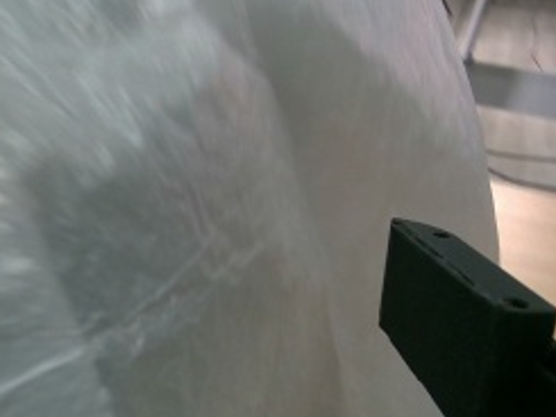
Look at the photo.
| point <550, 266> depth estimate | 380 millimetres |
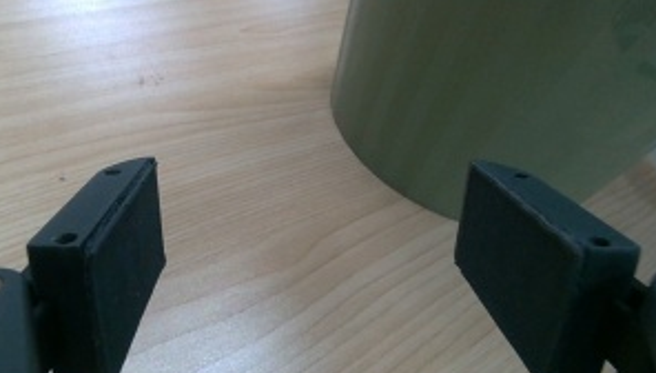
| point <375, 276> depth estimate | 222 millimetres |
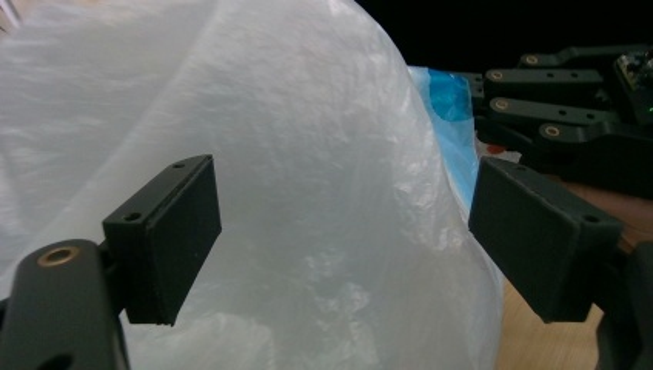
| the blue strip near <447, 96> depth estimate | 154 millimetres |
